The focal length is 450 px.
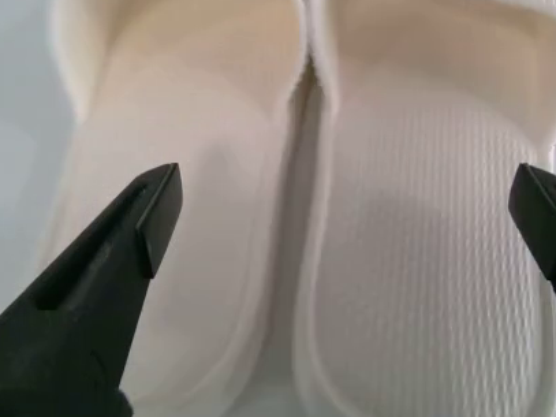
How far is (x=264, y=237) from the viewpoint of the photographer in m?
0.195

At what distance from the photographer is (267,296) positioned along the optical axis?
0.602 feet

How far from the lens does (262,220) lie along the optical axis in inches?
7.82

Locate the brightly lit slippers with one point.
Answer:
(417, 256)

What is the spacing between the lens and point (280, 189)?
208 millimetres
